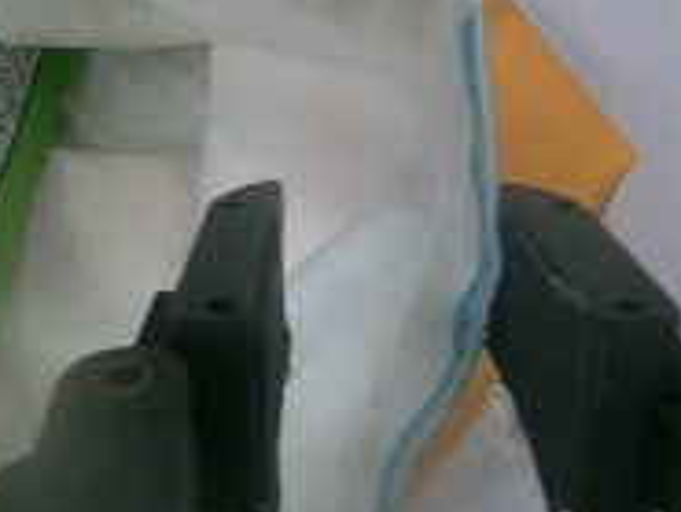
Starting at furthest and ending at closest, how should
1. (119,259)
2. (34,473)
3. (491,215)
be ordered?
1. (119,259)
2. (491,215)
3. (34,473)

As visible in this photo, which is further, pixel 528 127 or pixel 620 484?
pixel 528 127

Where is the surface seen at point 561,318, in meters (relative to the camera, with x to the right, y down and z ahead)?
(0.022, 0.006, 0.079)

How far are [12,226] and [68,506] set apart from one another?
0.154 m

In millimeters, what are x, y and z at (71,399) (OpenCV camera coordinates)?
(-23, 12, 69)

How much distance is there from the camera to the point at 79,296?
20.2cm

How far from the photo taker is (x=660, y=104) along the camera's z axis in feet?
0.750

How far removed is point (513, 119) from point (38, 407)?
0.132 m

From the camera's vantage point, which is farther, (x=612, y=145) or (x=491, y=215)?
(x=612, y=145)

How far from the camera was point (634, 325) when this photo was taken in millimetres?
74

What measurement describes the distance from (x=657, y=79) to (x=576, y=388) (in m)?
0.182

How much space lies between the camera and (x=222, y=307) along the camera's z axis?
0.256 feet

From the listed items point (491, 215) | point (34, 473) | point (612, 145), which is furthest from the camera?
point (612, 145)

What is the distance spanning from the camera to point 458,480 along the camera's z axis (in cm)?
19.0

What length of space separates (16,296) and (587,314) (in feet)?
0.537

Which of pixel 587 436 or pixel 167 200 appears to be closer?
pixel 587 436

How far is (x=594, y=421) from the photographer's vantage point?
75mm

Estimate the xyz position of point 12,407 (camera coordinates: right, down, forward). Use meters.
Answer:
(-0.080, 0.037, 0.196)

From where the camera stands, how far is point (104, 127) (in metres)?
0.219

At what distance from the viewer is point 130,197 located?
0.210m

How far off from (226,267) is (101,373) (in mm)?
18

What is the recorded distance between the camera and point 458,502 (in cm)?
18.9

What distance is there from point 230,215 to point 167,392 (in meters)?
0.030
